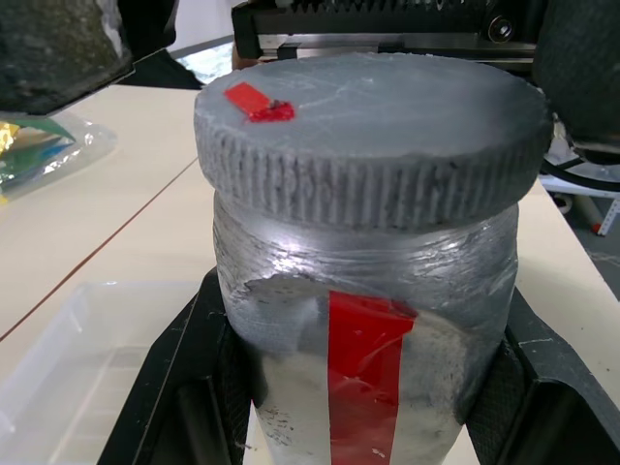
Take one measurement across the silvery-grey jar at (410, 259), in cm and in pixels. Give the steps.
Physical span: about 4.8 cm
Edges: (217, 259), (516, 259)
Apparent span = 516 - 217 = 299 px
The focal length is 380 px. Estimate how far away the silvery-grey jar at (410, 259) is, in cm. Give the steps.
Distance = focal length * physical span / apparent span = 380 * 4.8 / 299 = 6.1 cm
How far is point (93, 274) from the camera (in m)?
0.255
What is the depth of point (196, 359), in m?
0.061
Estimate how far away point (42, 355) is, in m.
0.189
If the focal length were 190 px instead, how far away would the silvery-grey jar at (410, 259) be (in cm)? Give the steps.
Distance = focal length * physical span / apparent span = 190 * 4.8 / 299 = 3.1 cm
